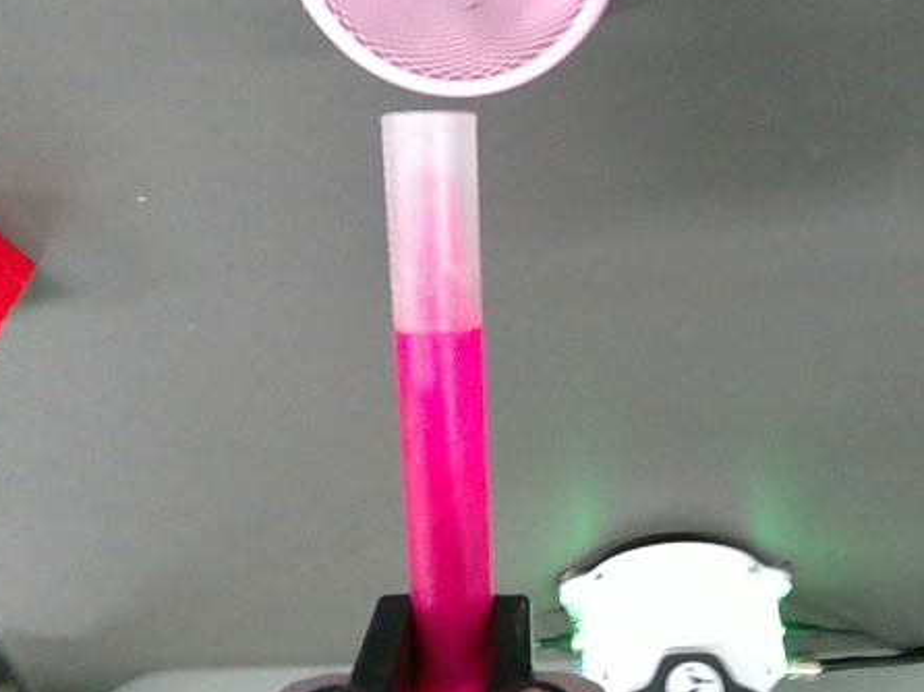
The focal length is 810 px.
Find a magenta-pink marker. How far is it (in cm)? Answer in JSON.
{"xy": [427, 146], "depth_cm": 12.6}
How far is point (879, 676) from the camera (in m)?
0.78
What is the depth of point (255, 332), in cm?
46.1
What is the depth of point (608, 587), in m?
0.64
